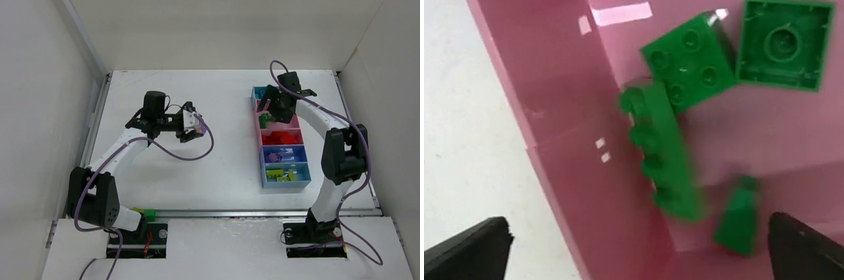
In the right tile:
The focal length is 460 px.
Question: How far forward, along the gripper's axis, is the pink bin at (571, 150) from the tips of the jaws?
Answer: 1.5 inches

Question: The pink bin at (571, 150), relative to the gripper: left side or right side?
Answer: left

